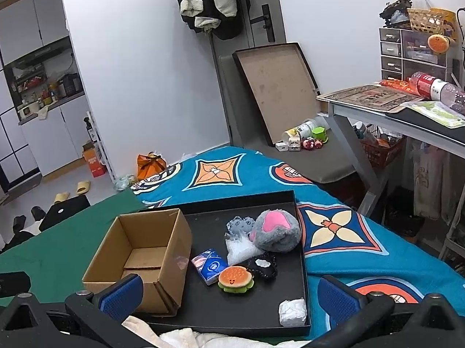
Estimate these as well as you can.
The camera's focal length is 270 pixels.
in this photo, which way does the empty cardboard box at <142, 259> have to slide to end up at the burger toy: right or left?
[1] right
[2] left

1

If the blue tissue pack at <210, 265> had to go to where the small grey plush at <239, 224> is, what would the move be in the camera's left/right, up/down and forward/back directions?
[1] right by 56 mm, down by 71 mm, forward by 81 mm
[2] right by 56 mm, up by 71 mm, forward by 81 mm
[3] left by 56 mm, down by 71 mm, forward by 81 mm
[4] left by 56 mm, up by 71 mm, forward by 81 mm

2

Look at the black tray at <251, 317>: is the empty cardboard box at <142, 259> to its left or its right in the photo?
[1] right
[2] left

2

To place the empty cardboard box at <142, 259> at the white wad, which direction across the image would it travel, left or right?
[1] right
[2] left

1

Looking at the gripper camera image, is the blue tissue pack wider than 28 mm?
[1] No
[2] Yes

2

